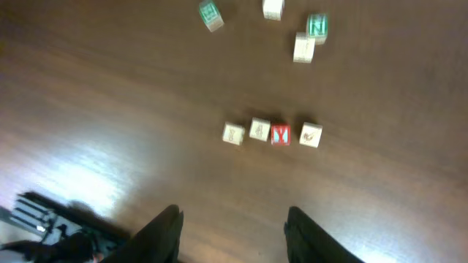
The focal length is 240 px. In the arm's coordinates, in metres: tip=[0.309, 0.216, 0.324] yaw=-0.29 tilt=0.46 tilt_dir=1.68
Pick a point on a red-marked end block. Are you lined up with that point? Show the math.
Red-marked end block: pixel (280, 130)
Where the gripper would land: (268, 149)
Gap right in the picture ≈ 0.021 m
Gap up in the picture ≈ 0.034 m
Picture right, in the arm's axes = (cos(yaw), sin(yaw)) = (cos(-0.29), sin(-0.29)) = (0.958, -0.286)
Picture up, in the arm's axes = (-sin(yaw), cos(yaw)) = (0.286, 0.958)
Move = gap right × picture right + gap up × picture up = 0.021 × (0.958, -0.286) + 0.034 × (0.286, 0.958) = (0.030, 0.027) m
Target = tip + move = (0.309, 0.216) + (0.030, 0.027) = (0.339, 0.243) m
Distance to move = √(0.030² + 0.027²) = 0.040 m
Lined up (within 0.02 m)? 0.040 ≥ 0.02, so no
